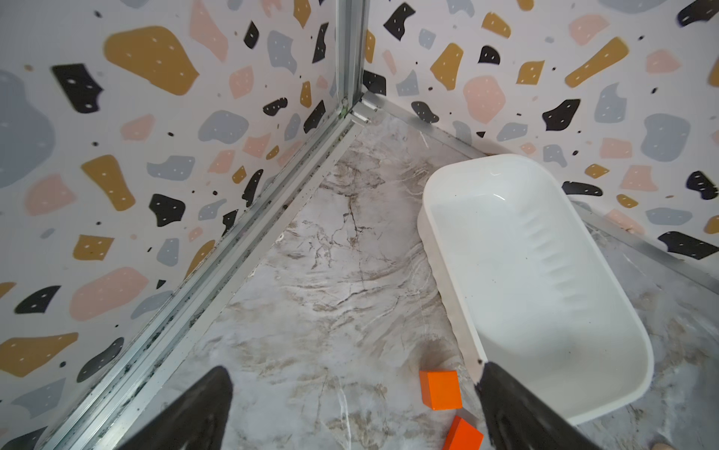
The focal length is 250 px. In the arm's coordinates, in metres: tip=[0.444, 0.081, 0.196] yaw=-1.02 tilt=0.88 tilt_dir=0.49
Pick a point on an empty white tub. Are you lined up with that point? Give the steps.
Empty white tub: pixel (525, 273)
Going straight down, the gripper lands at: (342, 359)
Gap right in the image ≈ 0.224 m
Gap up in the image ≈ 0.089 m
Image right, in the arm's axes = (cos(yaw), sin(yaw)) = (cos(-1.02), sin(-1.02)) = (0.523, -0.852)
Image up, in the arm's axes = (-sin(yaw), cos(yaw)) = (0.852, 0.523)
Move = gap right × image right + gap up × image up = 0.224 × (0.523, -0.852) + 0.089 × (0.852, 0.523) = (0.193, -0.144) m
New position = tip + move = (0.444, 0.081) + (0.193, -0.144) = (0.637, -0.063) m
Length of the move = √(0.193² + (-0.144)²) = 0.241 m
Lined up (within 0.02 m)? 0.241 ≥ 0.02, so no
